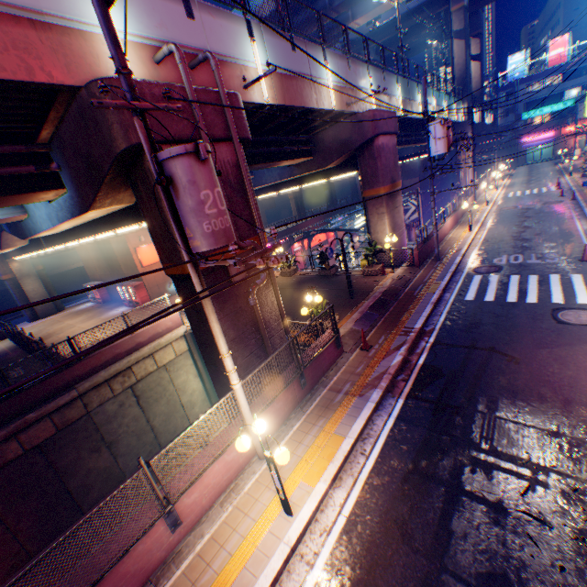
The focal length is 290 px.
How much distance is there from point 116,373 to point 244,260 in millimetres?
13923

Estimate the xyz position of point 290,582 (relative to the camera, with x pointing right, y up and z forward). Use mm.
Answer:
(-57, -5138, 5211)

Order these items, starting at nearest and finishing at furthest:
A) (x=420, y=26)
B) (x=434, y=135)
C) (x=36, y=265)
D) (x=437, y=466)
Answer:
(x=437, y=466), (x=434, y=135), (x=36, y=265), (x=420, y=26)

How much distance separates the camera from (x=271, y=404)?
8164 millimetres

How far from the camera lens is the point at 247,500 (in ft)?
21.8

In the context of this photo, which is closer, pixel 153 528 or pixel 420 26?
pixel 153 528

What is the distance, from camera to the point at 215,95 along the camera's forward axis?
8078 mm

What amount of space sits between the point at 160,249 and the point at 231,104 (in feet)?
15.4

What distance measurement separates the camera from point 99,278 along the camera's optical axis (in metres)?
29.6

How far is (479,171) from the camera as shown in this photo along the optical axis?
170 feet

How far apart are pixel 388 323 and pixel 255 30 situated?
12.0m

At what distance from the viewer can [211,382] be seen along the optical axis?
18781 mm

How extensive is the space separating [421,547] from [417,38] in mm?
65707

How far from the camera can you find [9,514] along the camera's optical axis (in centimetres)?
1183

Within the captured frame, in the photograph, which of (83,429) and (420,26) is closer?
(83,429)

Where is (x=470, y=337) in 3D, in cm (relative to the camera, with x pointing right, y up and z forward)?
(643, -161, 1063)

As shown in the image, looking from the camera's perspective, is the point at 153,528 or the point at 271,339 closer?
the point at 153,528

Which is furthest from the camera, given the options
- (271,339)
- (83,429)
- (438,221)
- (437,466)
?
(438,221)

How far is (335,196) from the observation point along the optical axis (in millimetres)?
71438

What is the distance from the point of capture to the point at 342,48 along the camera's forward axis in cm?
4456

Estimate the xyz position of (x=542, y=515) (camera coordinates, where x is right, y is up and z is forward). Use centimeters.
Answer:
(448, -399, 528)

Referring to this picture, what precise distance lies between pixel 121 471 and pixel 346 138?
862 inches

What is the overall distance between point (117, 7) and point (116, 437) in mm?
16818
